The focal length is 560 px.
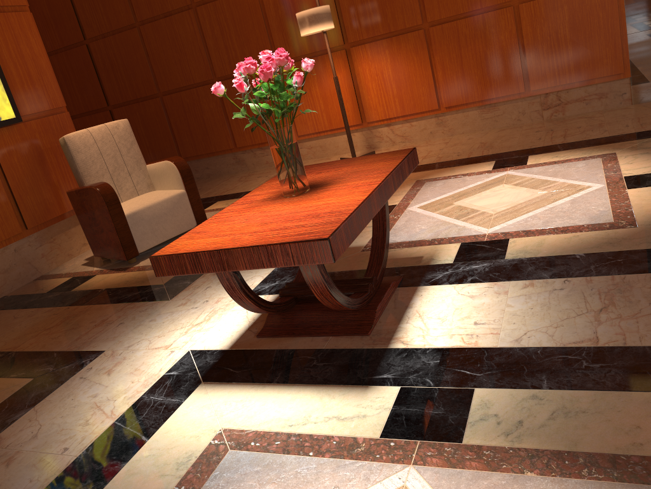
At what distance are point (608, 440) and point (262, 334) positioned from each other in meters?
1.40

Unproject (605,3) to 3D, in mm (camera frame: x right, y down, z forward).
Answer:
(2312, -1800, 4650)

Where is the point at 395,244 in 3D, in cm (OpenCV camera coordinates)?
(38, 12, 308)

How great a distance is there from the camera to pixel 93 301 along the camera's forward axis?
342cm

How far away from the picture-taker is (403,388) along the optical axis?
5.96 feet

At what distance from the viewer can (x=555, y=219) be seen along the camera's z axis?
9.32 feet

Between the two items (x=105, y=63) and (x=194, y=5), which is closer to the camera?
(x=194, y=5)

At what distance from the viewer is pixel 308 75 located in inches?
230

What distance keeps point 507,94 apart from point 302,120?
2.11 metres

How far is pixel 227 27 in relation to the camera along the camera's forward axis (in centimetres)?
598

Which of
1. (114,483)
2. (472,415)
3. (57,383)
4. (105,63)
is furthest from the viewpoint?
(105,63)

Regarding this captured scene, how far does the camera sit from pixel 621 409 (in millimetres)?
1491

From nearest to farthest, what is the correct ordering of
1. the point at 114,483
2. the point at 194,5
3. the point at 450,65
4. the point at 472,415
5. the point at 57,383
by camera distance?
the point at 472,415 → the point at 114,483 → the point at 57,383 → the point at 450,65 → the point at 194,5

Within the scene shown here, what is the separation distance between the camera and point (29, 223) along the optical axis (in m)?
4.23

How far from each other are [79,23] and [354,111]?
141 inches

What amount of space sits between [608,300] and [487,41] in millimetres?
3649

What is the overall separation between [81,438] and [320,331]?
95cm

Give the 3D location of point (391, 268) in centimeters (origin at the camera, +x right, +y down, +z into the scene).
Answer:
(32, 23, 277)

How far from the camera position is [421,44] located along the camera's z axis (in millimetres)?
5309

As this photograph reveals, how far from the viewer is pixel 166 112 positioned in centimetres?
668

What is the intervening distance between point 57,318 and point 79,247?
1500 mm

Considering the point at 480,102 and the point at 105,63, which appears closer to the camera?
the point at 480,102
